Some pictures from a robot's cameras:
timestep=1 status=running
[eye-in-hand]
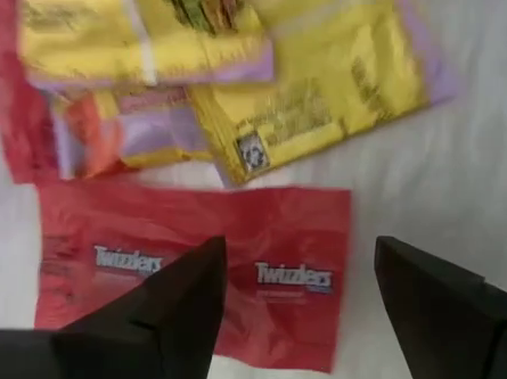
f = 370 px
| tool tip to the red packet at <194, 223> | 1.6 in. |
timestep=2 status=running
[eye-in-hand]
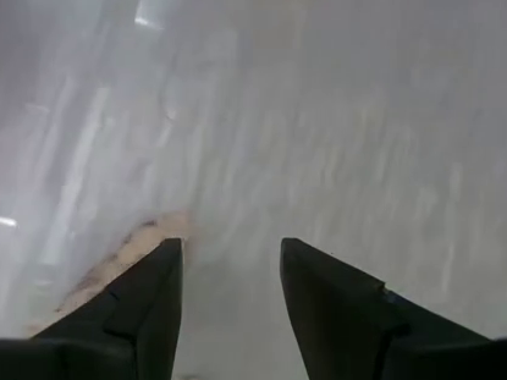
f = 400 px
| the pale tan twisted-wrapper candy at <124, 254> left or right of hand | Left. |
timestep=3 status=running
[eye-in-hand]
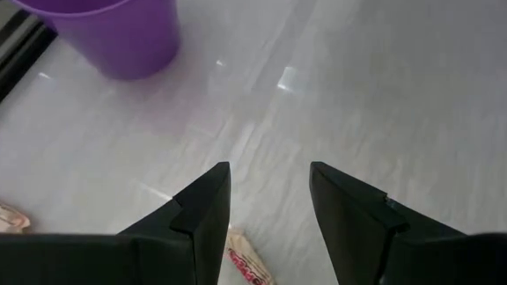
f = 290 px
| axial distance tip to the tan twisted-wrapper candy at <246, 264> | 3.6 in. |
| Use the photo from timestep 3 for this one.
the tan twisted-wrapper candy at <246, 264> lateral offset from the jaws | 0.3 in to the left. |
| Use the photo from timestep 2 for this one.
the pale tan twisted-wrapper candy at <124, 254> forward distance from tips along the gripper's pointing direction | 2.2 in. |
